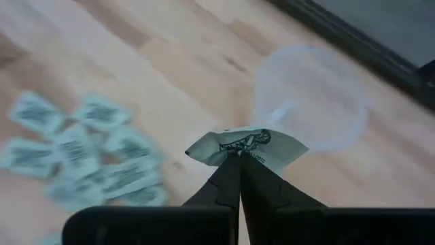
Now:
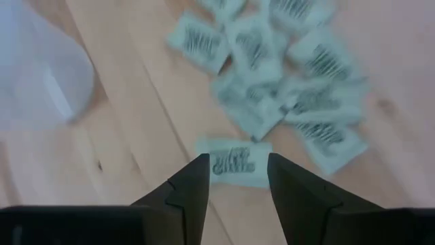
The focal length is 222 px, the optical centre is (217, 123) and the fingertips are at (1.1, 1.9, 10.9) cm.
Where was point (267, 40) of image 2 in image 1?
[85, 144]
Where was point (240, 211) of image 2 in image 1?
out of view
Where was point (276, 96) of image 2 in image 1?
[100, 181]
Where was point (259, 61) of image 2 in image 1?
[82, 160]
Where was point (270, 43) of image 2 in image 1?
[87, 146]
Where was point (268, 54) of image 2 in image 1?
[87, 154]
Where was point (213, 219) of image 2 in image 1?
out of view
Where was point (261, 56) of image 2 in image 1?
[82, 156]
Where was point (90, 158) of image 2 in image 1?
out of view
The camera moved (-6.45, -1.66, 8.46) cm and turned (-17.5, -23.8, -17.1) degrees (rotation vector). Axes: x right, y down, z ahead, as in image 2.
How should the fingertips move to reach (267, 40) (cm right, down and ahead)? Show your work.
Same point in image 1: (85, 144)
Lens distortion: small
Without the rotation = (85, 144) rotated by (17.5, 23.8, 17.1) degrees = (196, 54)
Disparity in x = 196 - 267 = -71 px
Pixels from centre = 196 - 217 = -21 px
Depth = (focal length · move right - pixels from centre · move ahead) / disparity = (222 · (-6.45) - (-21) · 8.46) / (-71) = (-1431.9 - (-177.66)) / (-71) = -1254.24 / (-71) = 17.7 cm
Right of the camera = (x - centre x) · depth / focal length = (267 - 217) · 17.7 / 222 = 4.0 cm
Down from the camera = (y - centre y) · depth / focal length = (40 - 123) · 17.7 / 222 = -6.6 cm
Offset = (right, down, depth) - fingertips = (4.0, -6.6, 17.7) - (1.1, 1.9, 10.9) = (2.9, -8.5, 6.8) cm
Between the fingers? no
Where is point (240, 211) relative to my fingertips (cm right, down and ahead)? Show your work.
Same point in image 1: out of view, so can't triangulate
Depth by eye ≈ 16.7 cm
Right of the camera = (x - centre x) · depth / focal length = (240 - 217) · 16.7 / 222 = 1.7 cm
Down from the camera = (y - centre y) · depth / focal length = (211 - 123) · 16.7 / 222 = 6.6 cm
Offset = (right, down, depth) - fingertips = (1.7, 6.6, 16.7) - (1.1, 1.9, 10.9) = (0.6, 4.7, 5.8) cm
Between the fingers? no
